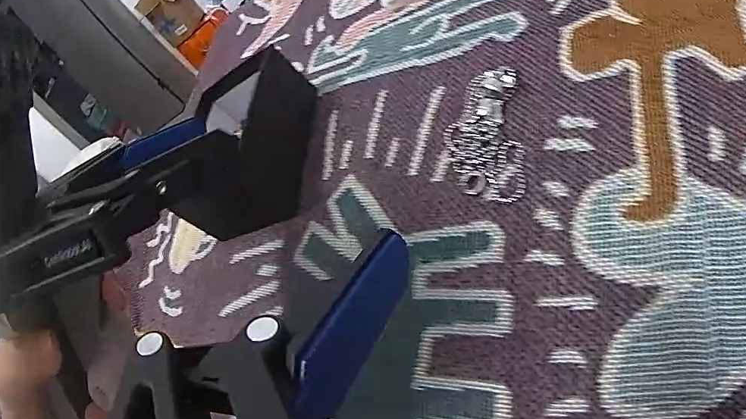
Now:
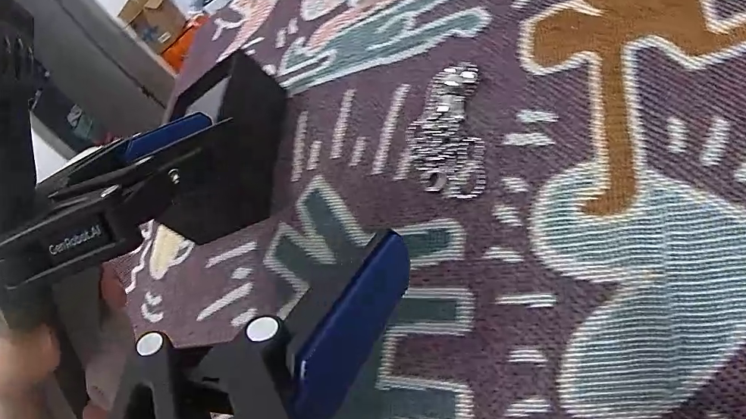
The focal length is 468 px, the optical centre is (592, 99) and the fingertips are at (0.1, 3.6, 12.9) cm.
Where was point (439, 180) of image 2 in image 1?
[479, 183]
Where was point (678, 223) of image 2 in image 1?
[717, 229]
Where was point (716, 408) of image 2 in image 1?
out of view
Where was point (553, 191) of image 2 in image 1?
[594, 196]
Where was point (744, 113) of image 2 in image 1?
out of view
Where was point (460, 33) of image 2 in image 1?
[497, 37]
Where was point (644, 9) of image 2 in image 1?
[681, 19]
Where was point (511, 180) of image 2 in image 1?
[552, 185]
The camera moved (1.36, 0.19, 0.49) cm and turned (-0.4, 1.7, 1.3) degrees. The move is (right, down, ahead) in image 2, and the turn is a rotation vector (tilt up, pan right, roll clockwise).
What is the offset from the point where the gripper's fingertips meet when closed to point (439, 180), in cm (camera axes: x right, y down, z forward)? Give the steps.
In image 1: (479, 183)
Lens distortion: too large to triangulate
Depth by eye: about 22.9 cm
Right of the camera: about -7.9 cm
Down from the camera: about 4.2 cm
Offset = (right, down, depth) - fingertips = (-7.9, 4.2, 22.9) - (0.1, 3.6, 12.9) = (-8.0, 0.6, 10.0) cm
Between the fingers? no
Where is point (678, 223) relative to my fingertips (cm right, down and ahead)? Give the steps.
In image 1: (717, 229)
Lens distortion: too large to triangulate
Depth by eye: about 18.3 cm
Right of the camera: about 3.5 cm
Down from the camera: about 5.0 cm
Offset = (right, down, depth) - fingertips = (3.5, 5.0, 18.3) - (0.1, 3.6, 12.9) = (3.4, 1.4, 5.4) cm
Between the fingers? no
